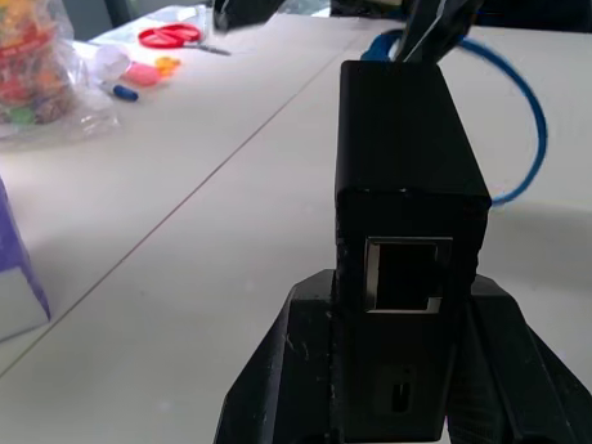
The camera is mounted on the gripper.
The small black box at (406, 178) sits 0.071 meters from the camera.
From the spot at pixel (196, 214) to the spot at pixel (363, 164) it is 0.333 meters.
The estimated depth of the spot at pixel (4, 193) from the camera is 0.325 meters.
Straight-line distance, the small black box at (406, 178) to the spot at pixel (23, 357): 0.294 meters.
